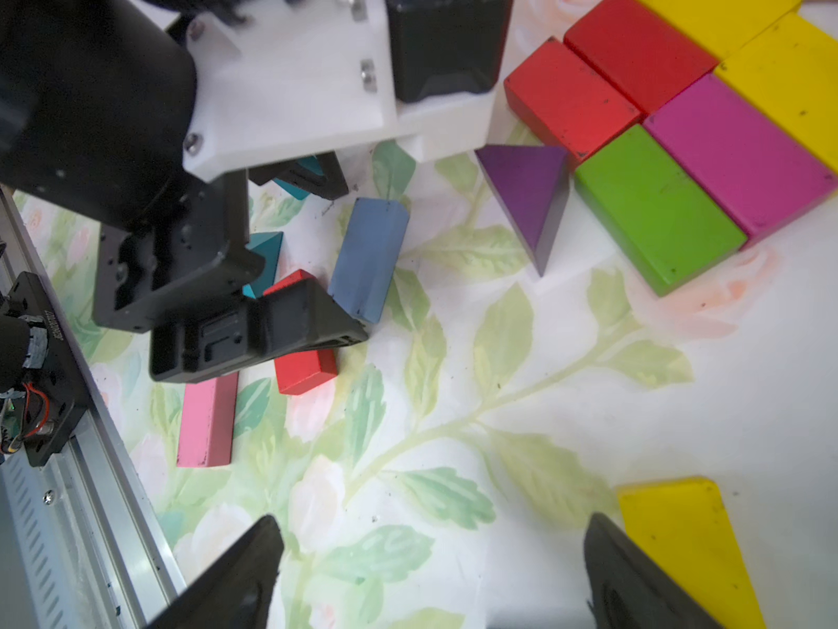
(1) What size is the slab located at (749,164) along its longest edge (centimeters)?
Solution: Roughly 5.9 cm.
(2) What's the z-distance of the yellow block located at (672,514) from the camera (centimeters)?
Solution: Roughly 11.5 cm.
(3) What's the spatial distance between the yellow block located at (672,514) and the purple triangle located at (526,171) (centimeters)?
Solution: Roughly 12.5 cm.
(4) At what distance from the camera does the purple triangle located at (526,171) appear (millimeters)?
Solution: Roughly 141 mm.
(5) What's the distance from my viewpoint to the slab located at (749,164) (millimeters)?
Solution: Roughly 124 mm.
